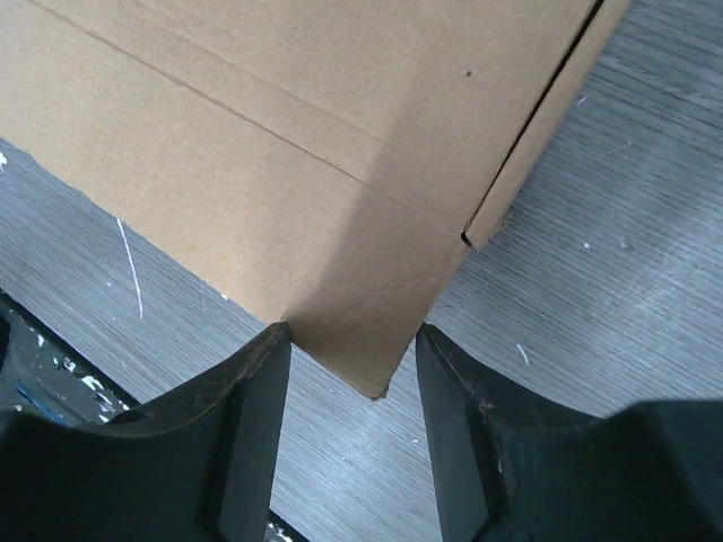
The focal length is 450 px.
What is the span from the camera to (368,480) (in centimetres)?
23.4

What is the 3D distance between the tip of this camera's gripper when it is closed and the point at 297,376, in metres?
0.096

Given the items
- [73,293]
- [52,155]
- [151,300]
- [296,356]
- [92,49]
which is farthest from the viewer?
[73,293]

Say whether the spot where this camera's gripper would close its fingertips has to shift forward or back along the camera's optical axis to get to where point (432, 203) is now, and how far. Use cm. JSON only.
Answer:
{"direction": "back", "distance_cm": 3.3}

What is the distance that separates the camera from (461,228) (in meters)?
0.116

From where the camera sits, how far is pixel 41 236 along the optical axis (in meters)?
0.290

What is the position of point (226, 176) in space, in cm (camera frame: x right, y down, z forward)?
(-4.1, -3.2, 14.0)

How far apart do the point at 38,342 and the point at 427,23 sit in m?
0.347

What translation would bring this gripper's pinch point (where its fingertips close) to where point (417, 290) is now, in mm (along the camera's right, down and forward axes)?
(20, -14, -24)

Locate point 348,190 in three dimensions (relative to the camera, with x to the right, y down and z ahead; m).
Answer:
(-0.002, -0.024, 0.125)

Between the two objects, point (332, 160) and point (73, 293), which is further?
point (73, 293)

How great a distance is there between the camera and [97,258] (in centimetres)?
27.3

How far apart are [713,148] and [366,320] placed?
0.411 feet

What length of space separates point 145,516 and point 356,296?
8.6 centimetres

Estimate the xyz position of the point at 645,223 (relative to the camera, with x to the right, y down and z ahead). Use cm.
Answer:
(10.2, -1.9, 15.5)

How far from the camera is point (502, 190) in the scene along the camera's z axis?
4.36 inches

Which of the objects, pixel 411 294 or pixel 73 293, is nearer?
pixel 411 294

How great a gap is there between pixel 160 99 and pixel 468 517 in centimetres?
14.6

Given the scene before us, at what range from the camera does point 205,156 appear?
142 millimetres

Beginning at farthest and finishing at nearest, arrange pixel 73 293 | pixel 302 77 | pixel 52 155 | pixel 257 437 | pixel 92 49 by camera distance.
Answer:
pixel 73 293, pixel 52 155, pixel 92 49, pixel 302 77, pixel 257 437

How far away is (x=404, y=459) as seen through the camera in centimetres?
22.1

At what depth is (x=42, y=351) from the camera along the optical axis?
322mm

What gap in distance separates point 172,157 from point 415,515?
0.204m

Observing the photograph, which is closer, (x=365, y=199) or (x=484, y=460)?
(x=484, y=460)

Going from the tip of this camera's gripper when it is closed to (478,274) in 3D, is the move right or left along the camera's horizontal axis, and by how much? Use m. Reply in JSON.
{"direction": "right", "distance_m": 0.053}

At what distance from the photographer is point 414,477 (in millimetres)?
222

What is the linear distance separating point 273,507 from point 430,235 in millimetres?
224
